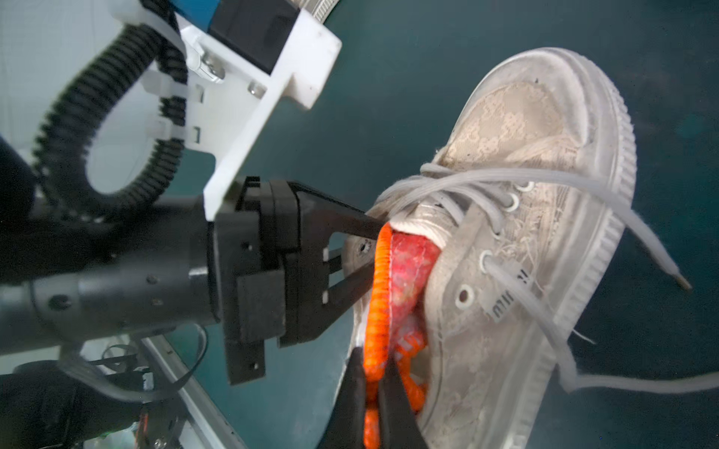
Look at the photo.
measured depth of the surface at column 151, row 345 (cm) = 37.0
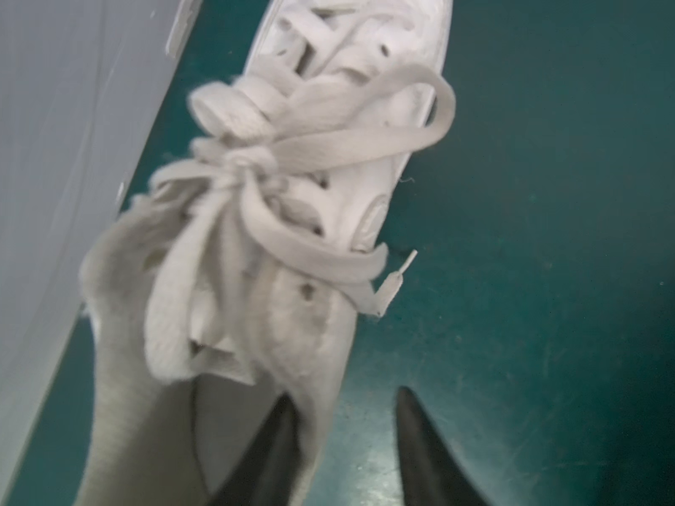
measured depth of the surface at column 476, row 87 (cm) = 14.8
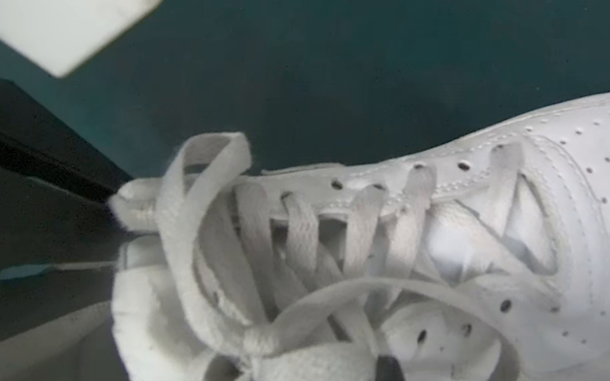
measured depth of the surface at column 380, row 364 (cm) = 9.2
